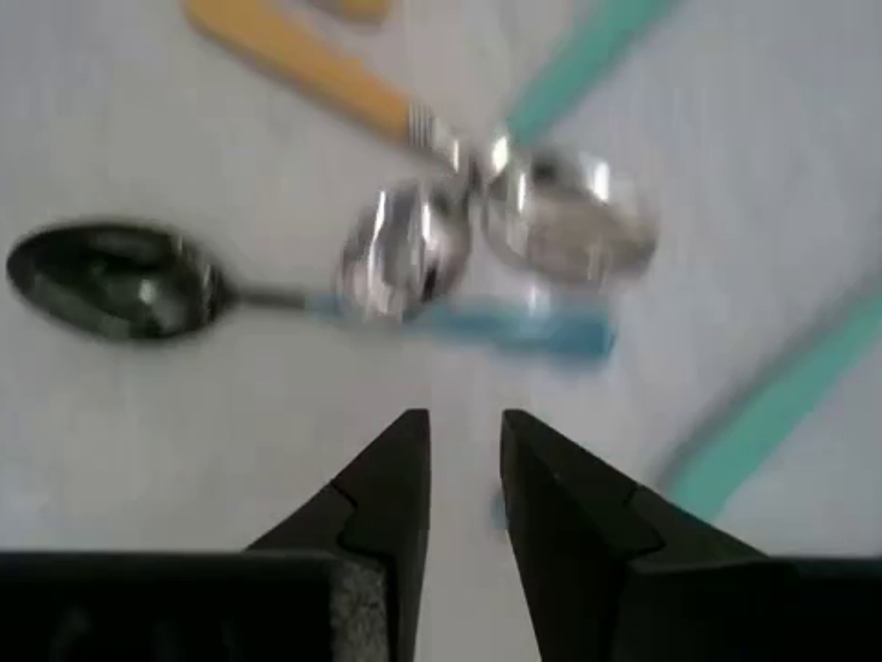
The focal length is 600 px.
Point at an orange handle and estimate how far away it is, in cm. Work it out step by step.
Pixel: (326, 74)
Endpoints: (290, 80), (315, 37)
Size in the image = sqrt((315 - 290)^2 + (80 - 37)^2) = 50 px
Real size ≈ 1.8 cm
Distance from the camera = focal length * real size / size in the image = 600 * 1.8 / 50 = 21.6 cm
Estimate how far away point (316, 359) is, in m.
0.216
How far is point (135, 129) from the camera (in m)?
0.220
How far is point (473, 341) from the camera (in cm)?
21.8
